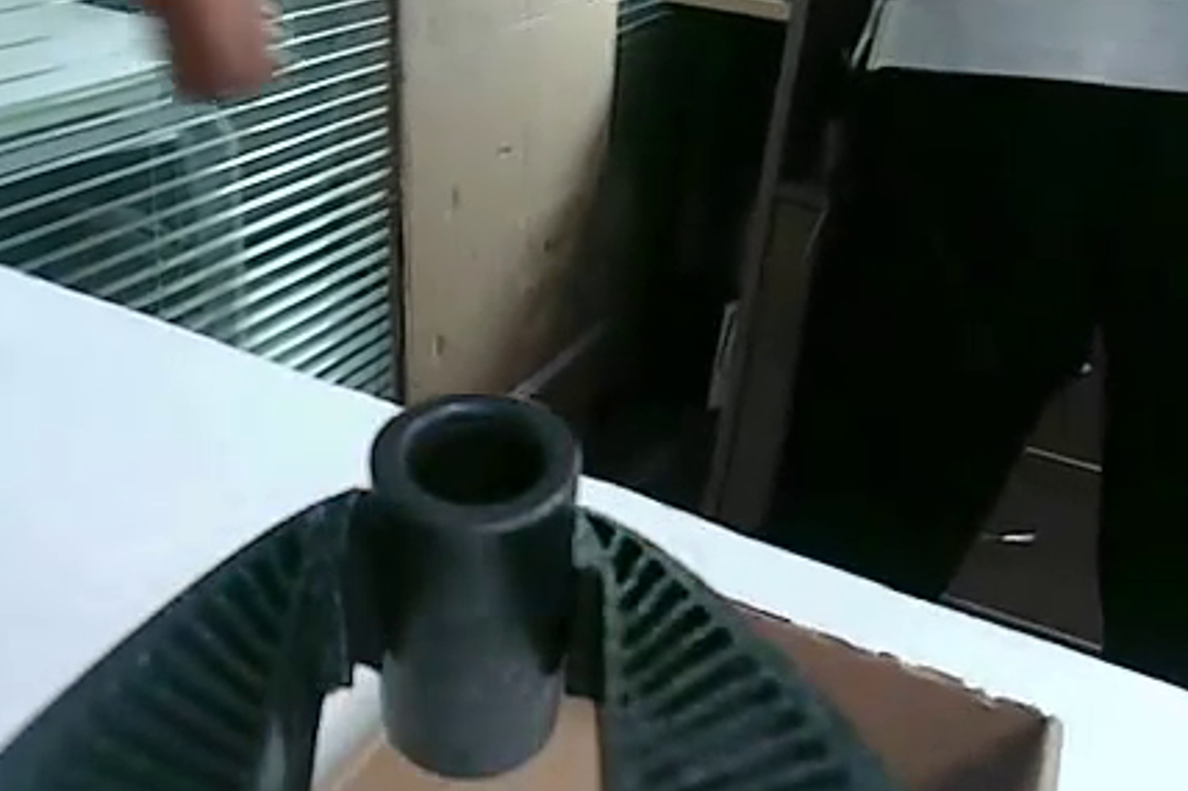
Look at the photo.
Tell me how long the black sleeve is, end to end.
a. 0.9 inches b. 1.7 inches
b
I'd like to know the width of the black sleeve.
0.8 inches
